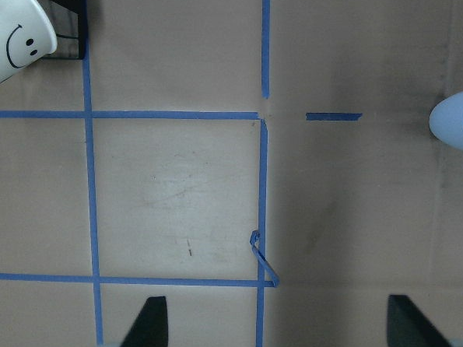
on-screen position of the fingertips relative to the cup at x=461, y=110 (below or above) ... below
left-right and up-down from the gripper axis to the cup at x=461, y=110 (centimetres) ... right: 20.9 / up: 9.7
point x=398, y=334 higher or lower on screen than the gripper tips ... lower
